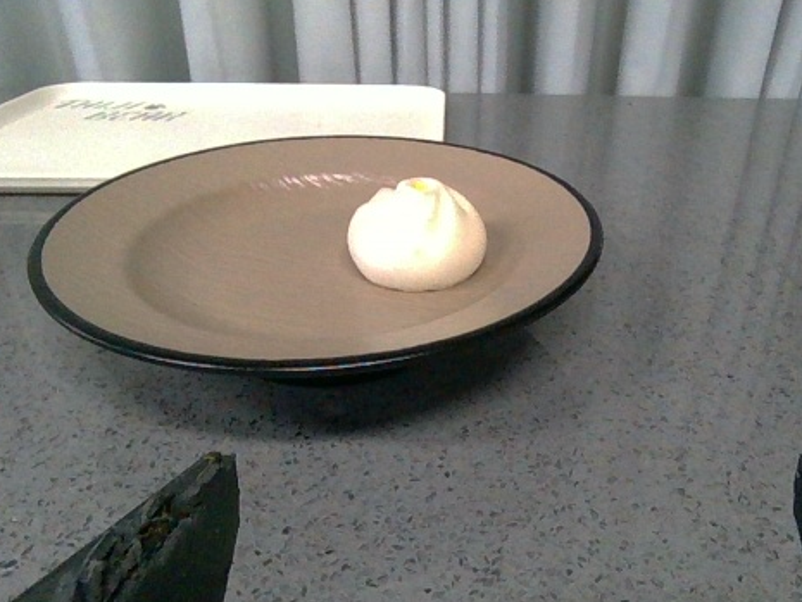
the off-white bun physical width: 0.056 metres
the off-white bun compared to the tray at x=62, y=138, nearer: the off-white bun
